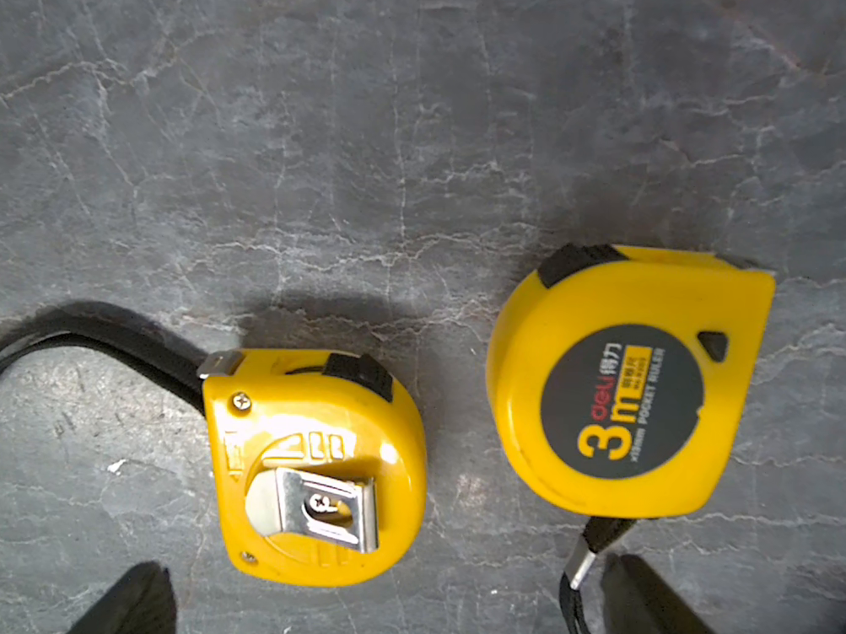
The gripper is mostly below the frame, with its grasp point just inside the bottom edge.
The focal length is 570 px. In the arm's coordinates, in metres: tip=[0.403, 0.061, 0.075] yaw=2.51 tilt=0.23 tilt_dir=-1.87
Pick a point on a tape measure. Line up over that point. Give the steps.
Tape measure: pixel (318, 443)
Spot straight below the gripper: (401, 464)
Offset right in the image ≈ -0.021 m
Offset up in the image ≈ 0.005 m
Image right, in the arm's axes = (cos(yaw), sin(yaw)) = (cos(2.51), sin(2.51)) = (-0.807, 0.590)
Image up, in the arm's axes = (-sin(yaw), cos(yaw)) = (-0.590, -0.807)
Move = offset right × image right + offset up × image up = -0.021 × (-0.807, 0.590) + 0.005 × (-0.590, -0.807) = (0.014, -0.016) m
New position = tip + move = (0.403, 0.061) + (0.014, -0.016) = (0.417, 0.045) m
Distance to move = √(0.014² + (-0.016)²) = 0.021 m
Lined up to begin with (within 0.02 m)? 0.021 ≥ 0.02, so no
